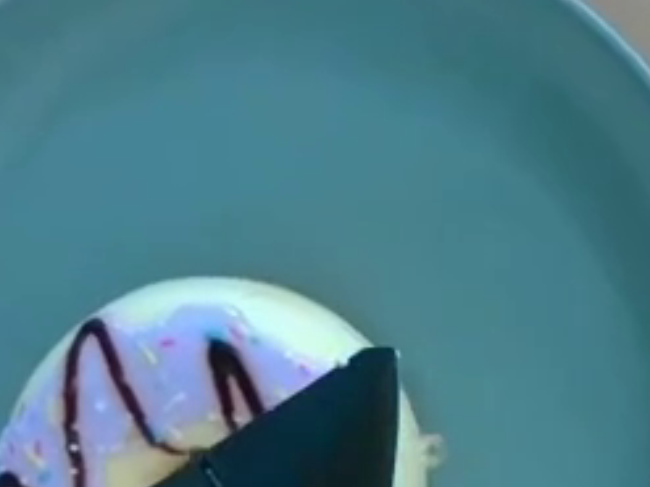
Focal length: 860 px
the surface at (482,409) range from camera: 17.9 cm
camera range to the surface at (396,309): 18.3 cm
excess range of the surface at (75,35) relative to the surface at (172,330): 2.6 cm
distance from camera to the surface at (377,6): 17.6 cm
the surface at (380,338) distance from viewpoint: 18.5 cm
estimated depth of the surface at (543,151): 17.0 cm
